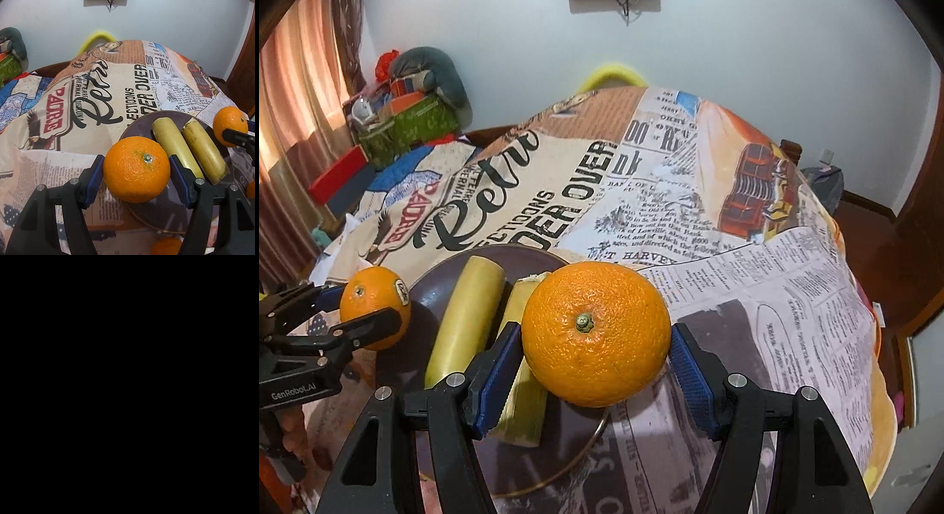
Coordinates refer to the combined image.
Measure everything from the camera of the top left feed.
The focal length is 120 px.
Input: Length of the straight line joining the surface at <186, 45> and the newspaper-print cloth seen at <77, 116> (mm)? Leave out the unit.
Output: 1622
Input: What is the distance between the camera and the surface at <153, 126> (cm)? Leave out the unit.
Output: 17.5
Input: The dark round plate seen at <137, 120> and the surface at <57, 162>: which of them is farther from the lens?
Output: dark round plate seen at <137, 120>
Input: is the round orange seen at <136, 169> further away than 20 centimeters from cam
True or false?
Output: False
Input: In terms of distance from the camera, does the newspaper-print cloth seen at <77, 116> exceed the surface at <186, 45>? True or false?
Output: False
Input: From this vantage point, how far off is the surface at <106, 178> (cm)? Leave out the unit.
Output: 9.5
